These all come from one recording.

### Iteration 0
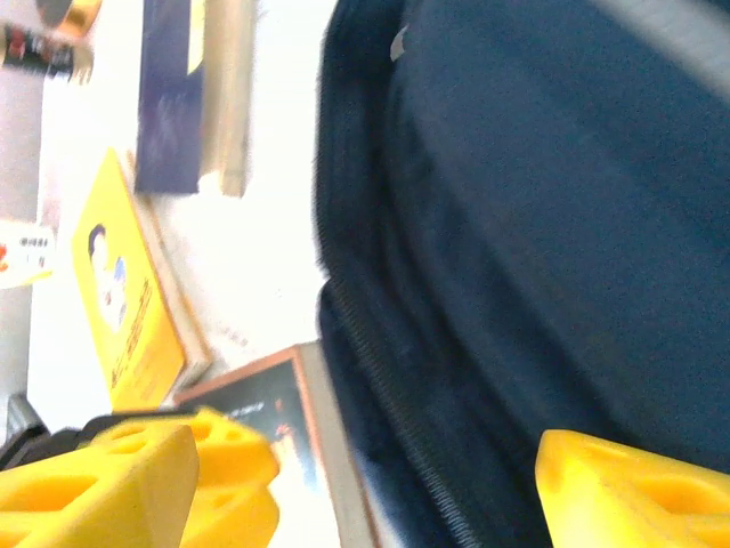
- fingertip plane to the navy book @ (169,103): 26 cm.
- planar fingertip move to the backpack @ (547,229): Right by 4 cm, up by 4 cm.
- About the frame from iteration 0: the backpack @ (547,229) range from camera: 10 cm.
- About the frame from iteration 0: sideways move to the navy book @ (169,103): Left by 14 cm.

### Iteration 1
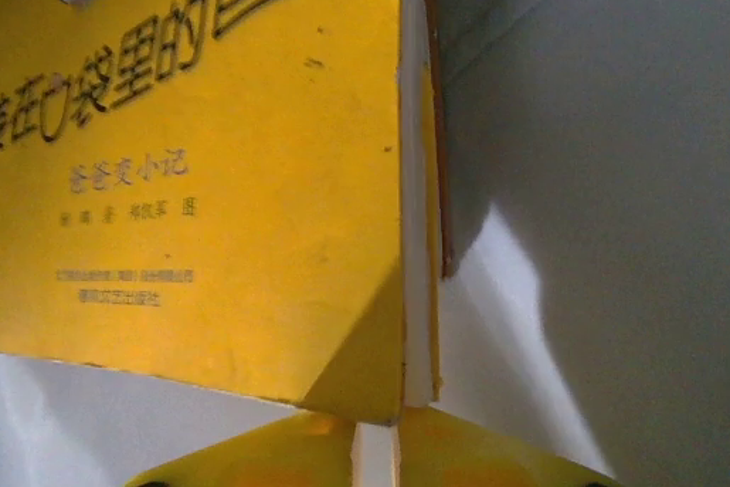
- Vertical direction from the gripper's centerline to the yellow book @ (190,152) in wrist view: Up.
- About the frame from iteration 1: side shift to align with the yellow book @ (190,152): Left by 4 cm.
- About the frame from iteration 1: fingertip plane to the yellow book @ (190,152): 3 cm.
